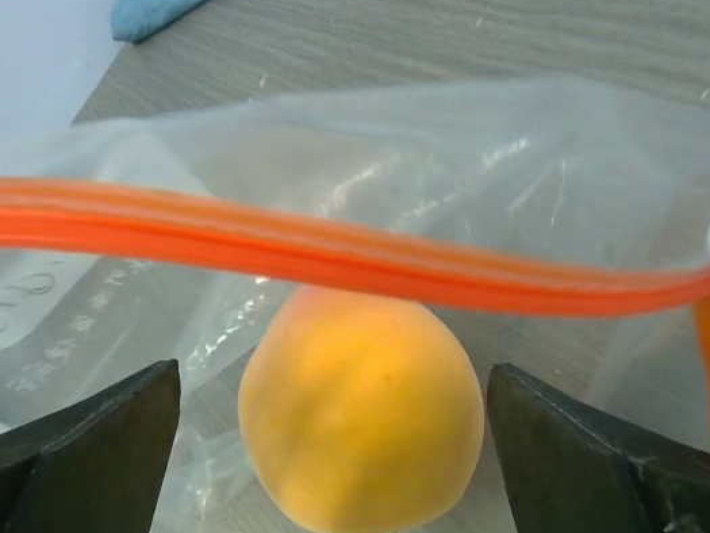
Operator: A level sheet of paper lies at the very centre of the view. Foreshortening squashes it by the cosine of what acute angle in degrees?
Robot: 39 degrees.
